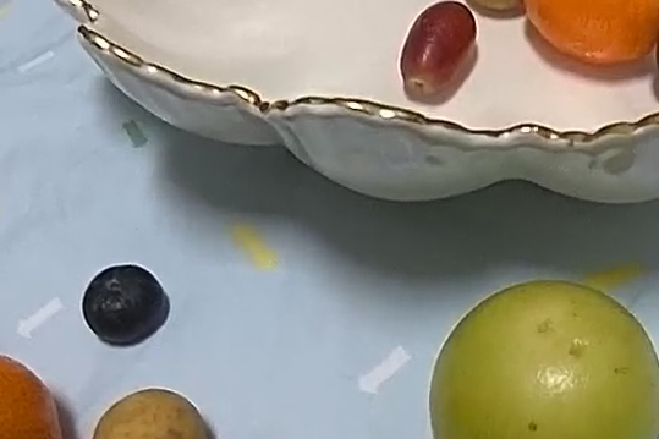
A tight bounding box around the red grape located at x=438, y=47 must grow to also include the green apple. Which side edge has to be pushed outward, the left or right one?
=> right
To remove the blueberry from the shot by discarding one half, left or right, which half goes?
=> left
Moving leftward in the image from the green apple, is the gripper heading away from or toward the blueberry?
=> toward
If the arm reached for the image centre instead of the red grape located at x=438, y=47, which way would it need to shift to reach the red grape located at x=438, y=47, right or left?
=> right
